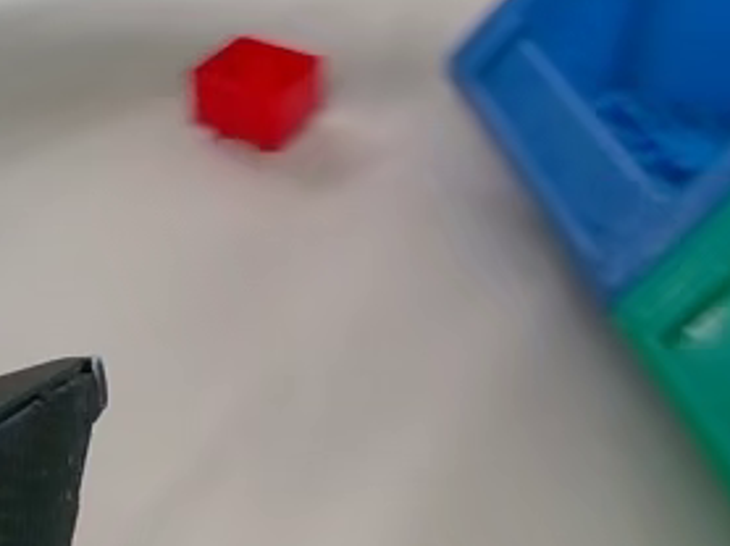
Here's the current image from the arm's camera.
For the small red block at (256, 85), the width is 4.1 centimeters.
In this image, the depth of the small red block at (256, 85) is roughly 34.7 centimeters.
